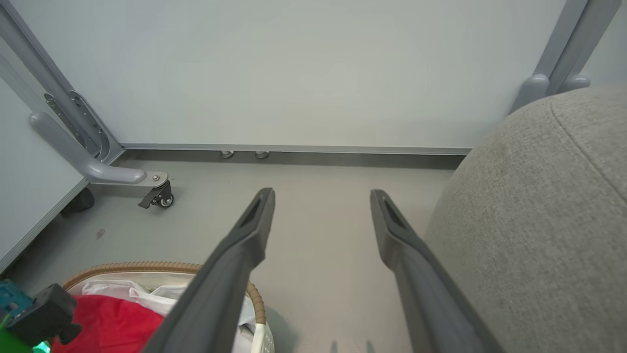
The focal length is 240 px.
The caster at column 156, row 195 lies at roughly 54 centimetres from the camera.
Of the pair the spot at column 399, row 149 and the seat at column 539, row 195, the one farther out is the spot at column 399, row 149.
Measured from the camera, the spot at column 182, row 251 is 49 centimetres away.
